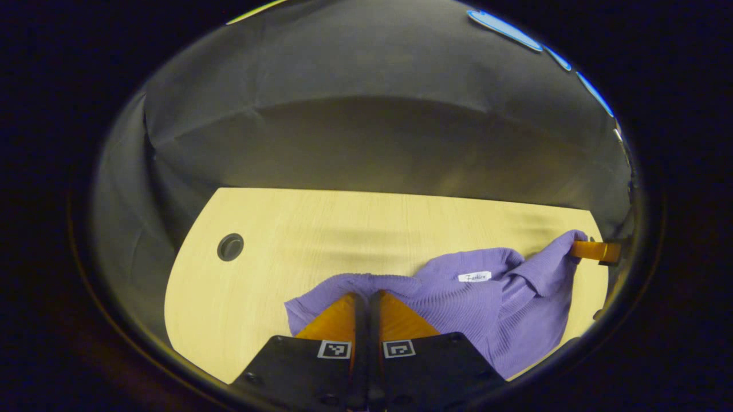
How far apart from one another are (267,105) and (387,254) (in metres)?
0.313

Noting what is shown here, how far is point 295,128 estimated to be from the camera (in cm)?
23.5

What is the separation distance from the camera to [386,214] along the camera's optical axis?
0.312 m

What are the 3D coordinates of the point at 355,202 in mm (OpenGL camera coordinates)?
(-21, 16, -329)

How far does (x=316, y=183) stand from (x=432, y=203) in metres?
0.222

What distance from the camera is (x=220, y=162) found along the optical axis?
295 millimetres

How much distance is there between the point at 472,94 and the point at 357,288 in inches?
11.50

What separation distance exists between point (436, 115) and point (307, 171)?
23.6 centimetres

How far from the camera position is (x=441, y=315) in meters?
0.145

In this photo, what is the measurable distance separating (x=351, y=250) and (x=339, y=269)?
0.127 ft

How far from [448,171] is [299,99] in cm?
26.6

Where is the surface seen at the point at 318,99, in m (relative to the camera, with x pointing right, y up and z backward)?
(-0.064, 0.168, -0.197)

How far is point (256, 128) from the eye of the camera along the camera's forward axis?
23.4 cm

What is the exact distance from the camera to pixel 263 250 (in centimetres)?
25.8

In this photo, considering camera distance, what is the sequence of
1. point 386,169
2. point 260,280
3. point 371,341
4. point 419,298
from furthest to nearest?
point 386,169 > point 260,280 > point 419,298 > point 371,341

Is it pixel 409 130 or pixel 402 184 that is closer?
pixel 409 130

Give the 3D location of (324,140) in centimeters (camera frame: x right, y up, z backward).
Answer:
(-6.4, 12.1, -25.4)

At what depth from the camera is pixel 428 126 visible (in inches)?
8.63

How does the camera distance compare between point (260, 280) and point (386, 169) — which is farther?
point (386, 169)

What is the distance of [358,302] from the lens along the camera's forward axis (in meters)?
0.120

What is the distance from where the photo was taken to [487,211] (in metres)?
0.314

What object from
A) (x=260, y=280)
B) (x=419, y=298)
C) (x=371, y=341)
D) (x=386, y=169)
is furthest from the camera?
(x=386, y=169)

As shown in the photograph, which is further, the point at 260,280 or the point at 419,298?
the point at 260,280
